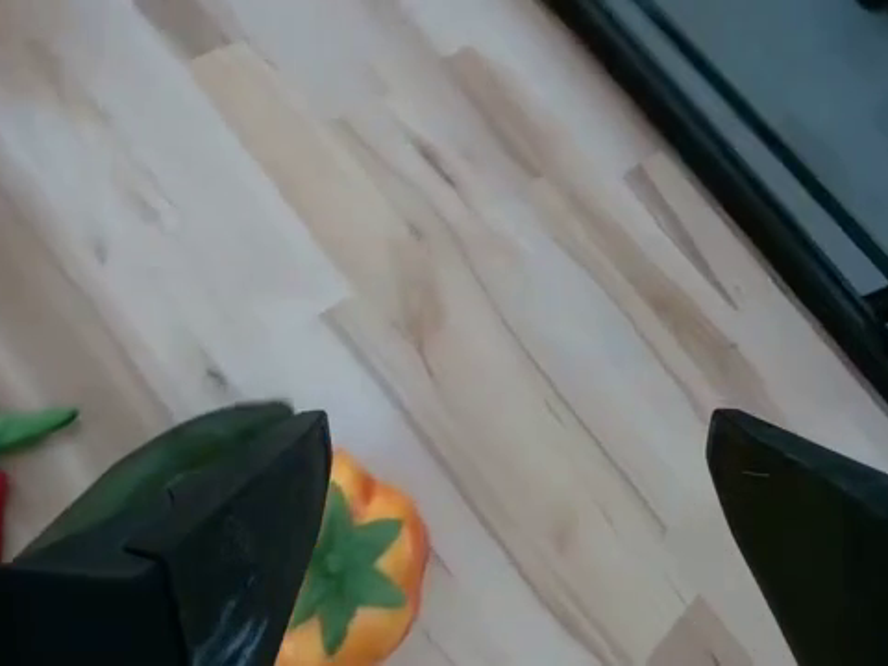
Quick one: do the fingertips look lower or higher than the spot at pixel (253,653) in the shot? Higher.
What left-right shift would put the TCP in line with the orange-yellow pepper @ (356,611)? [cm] 4.6 cm left.
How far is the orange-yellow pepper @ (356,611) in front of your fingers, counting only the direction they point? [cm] 4.9 cm.
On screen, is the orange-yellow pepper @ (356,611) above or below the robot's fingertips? Below.
